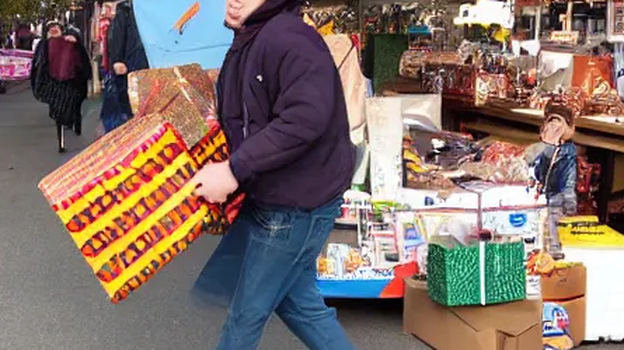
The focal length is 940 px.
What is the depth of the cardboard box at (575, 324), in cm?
440.2
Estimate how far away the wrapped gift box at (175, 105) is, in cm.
341.6
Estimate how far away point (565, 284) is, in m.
4.340
